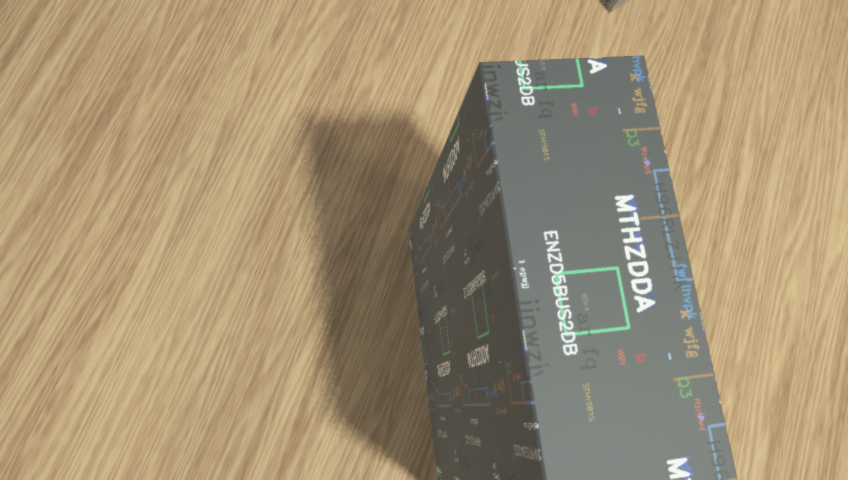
Input: I'm trying to tell which is farther from the camera, point <271, 255> or point <718, 109>.
Output: Point <718, 109>.
Input: Measured from the camera, is point <607, 128> farther than point <75, 343>? Write 1 for yes and 0 for no.
Output: 0
Input: Less than 100 centimetres from the camera: is that where point <778, 367> is? Write 1 for yes and 0 for no.
Output: 1
Input: Which one's further back, point <681, 314> or point <818, 403>?
Output: Point <818, 403>.
Input: What is the direct line distance between point <718, 109> and point <681, 314>?
Output: 32.9 centimetres.
Input: Please compute the straight-line distance between point <818, 403> and point <75, 343>.
Output: 47.1 centimetres.
Input: How distant is point <778, 367> from point <271, 255>?
Output: 34.2 centimetres.
